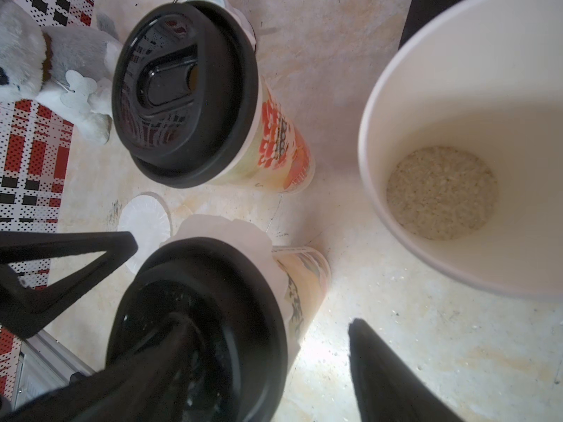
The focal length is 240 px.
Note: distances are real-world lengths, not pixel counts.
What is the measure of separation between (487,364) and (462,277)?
0.202m

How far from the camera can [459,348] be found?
21.6 cm

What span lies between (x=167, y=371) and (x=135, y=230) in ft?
1.211

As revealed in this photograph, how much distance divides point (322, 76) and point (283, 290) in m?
0.250

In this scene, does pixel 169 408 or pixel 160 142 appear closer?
pixel 169 408

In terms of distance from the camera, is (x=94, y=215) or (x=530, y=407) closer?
(x=530, y=407)

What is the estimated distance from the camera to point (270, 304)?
96mm

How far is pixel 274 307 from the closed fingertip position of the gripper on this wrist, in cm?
1.3

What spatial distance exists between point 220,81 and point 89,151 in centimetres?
49.7

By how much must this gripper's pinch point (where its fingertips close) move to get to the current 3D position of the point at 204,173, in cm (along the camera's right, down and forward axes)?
(-3.4, -6.7, 2.2)

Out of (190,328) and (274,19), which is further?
(274,19)

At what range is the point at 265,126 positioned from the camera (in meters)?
0.132

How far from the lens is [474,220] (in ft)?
0.556

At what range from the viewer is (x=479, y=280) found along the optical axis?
2.92 inches

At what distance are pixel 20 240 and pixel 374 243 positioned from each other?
0.859ft

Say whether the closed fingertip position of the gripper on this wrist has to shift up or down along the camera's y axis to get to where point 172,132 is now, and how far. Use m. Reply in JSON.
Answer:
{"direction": "up", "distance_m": 0.085}

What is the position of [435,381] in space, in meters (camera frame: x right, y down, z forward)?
(0.136, 0.142, 0.221)

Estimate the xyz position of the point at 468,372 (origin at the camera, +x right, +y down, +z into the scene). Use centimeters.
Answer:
(15.9, 12.8, 21.2)

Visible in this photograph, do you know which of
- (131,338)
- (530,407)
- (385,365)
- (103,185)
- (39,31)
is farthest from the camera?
(103,185)

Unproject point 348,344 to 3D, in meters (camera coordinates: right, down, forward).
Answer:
(0.068, 0.127, 0.249)

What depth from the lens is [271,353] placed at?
94mm

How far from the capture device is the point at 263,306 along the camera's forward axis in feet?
0.312

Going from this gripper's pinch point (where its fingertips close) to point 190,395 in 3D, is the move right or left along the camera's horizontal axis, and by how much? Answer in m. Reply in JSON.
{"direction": "left", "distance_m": 0.030}

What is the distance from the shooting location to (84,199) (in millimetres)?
445

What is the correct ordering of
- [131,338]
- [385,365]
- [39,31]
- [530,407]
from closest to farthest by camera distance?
[385,365] < [131,338] < [530,407] < [39,31]

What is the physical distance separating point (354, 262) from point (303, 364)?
120 mm

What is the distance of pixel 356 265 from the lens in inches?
9.88
